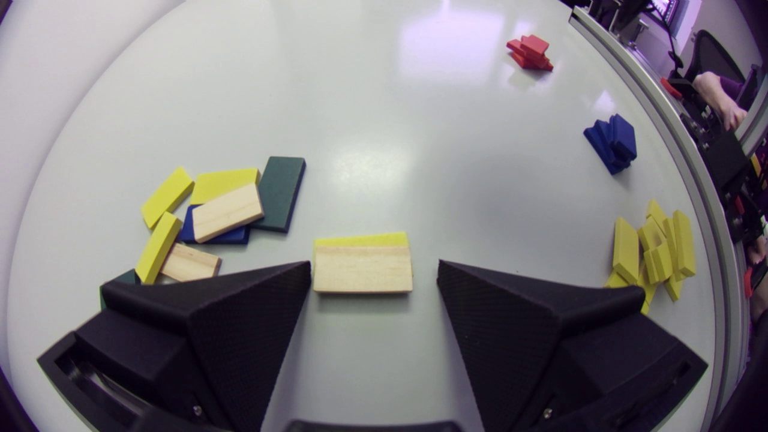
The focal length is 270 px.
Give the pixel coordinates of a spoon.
not in the image
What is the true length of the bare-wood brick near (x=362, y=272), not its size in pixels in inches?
1.6 inches
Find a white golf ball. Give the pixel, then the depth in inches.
no white golf ball in view
